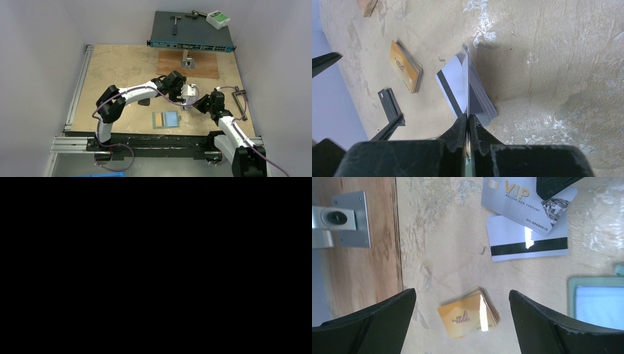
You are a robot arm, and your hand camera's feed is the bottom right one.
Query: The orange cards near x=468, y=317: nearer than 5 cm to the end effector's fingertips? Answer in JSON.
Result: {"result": false}
